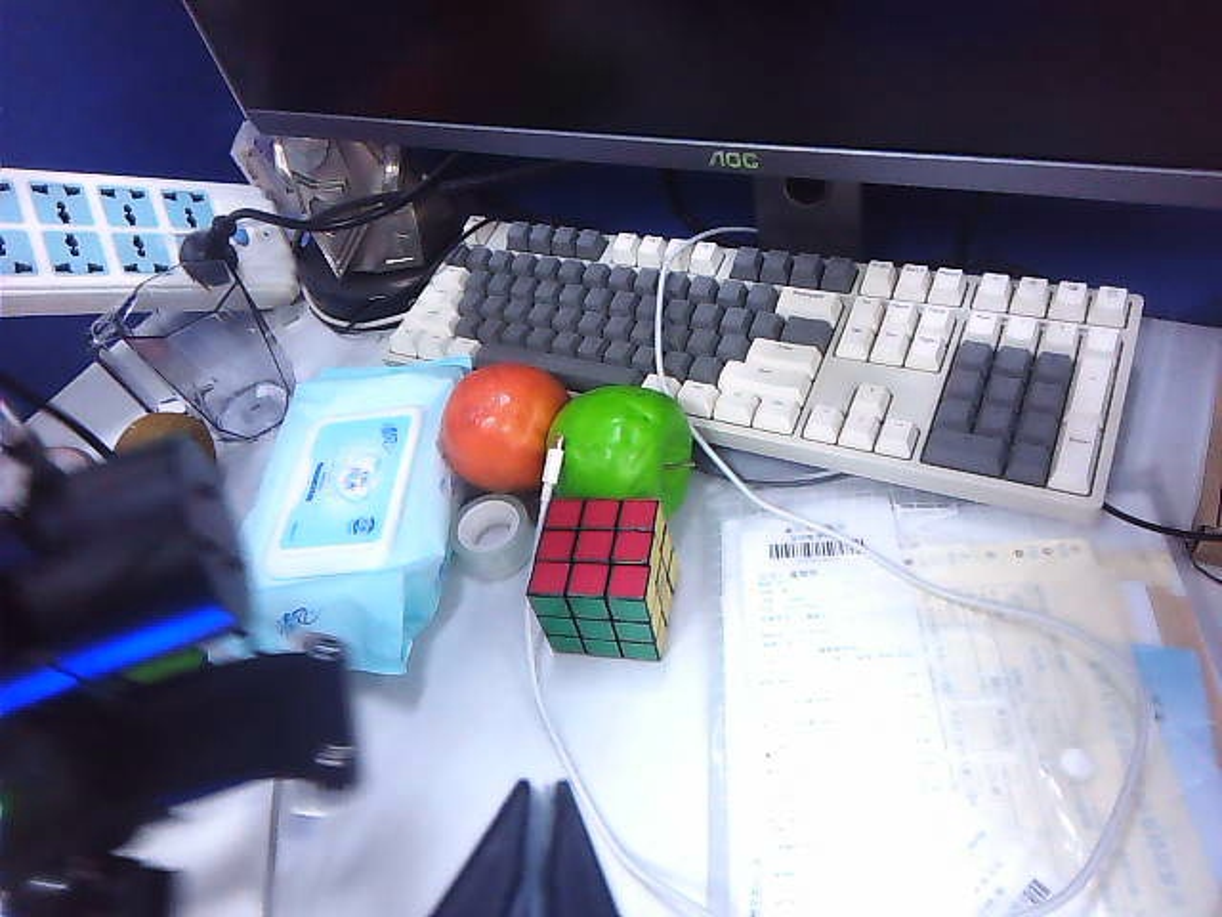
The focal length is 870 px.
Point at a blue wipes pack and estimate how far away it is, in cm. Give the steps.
Position in the image: (354, 505)
Edges: (255, 502), (451, 520)
Apparent size = sqrt((451 - 255)^2 + (520 - 502)^2) = 197 px
Real size: about 11.8 cm
Depth = focal length * real size / apparent size = 870 * 11.8 / 197 = 52.1 cm
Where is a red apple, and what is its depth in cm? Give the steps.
Position in the image: (506, 426)
Edges: (477, 489), (520, 363)
Apparent size = sqrt((520 - 477)^2 + (489 - 363)^2) = 133 px
Real size: about 7.7 cm
Depth = focal length * real size / apparent size = 870 * 7.7 / 133 = 50.4 cm
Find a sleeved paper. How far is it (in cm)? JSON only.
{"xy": [917, 709], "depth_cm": 38.2}
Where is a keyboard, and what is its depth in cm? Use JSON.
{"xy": [802, 352], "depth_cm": 49.7}
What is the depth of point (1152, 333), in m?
0.516
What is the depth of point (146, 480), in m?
0.237
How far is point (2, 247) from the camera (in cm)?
55.6
